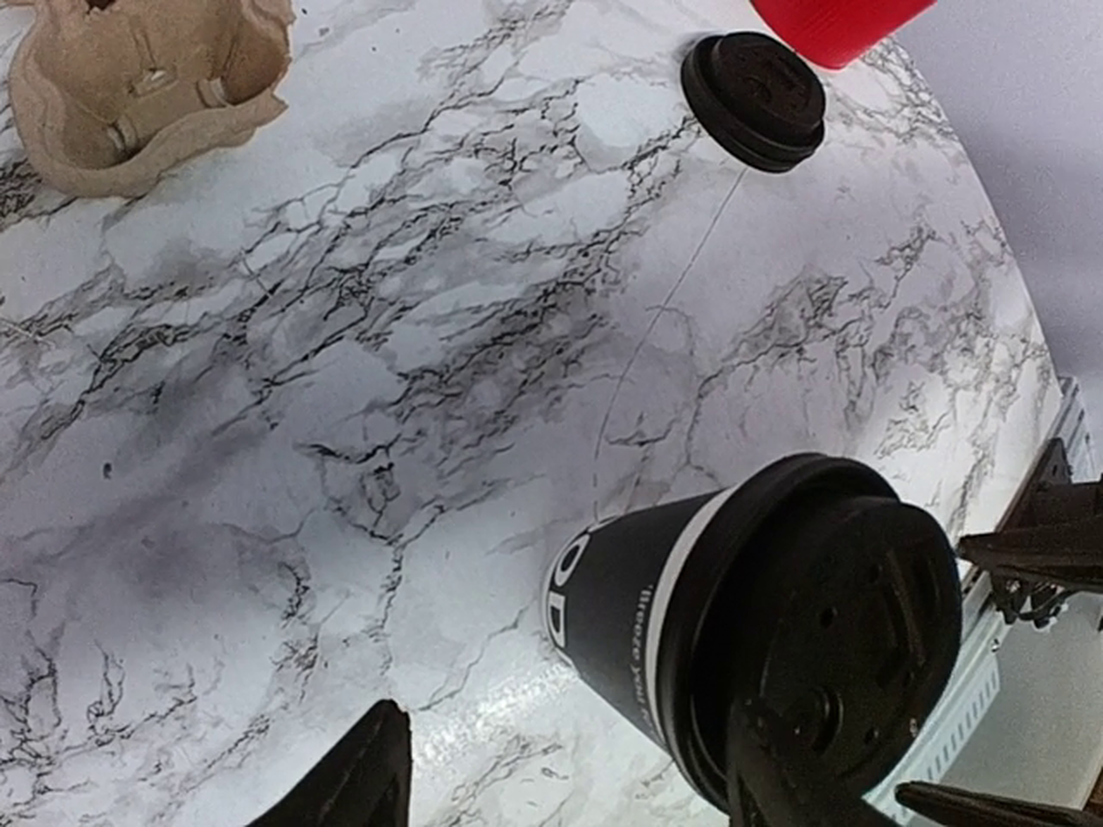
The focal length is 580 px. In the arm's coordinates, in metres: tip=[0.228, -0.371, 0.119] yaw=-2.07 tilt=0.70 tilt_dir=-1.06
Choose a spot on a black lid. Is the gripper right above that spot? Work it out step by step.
Black lid: at (752, 93)
Where the gripper would land: (442, 621)
Error right in the picture ≈ 0.146 m
Error up in the picture ≈ 0.245 m
Picture right, in the arm's axes = (cos(yaw), sin(yaw)) = (cos(-2.07), sin(-2.07)) = (-0.479, -0.878)
Picture up, in the arm's axes = (-sin(yaw), cos(yaw)) = (0.878, -0.479)
Move = error right × picture right + error up × picture up = 0.146 × (-0.479, -0.878) + 0.245 × (0.878, -0.479) = (0.145, -0.246) m
New position = tip + move = (0.228, -0.371) + (0.145, -0.246) = (0.373, -0.617) m
Length of the move = √(0.145² + (-0.246)²) = 0.286 m
Lined up (within 0.02 m)? 0.286 ≥ 0.02, so no
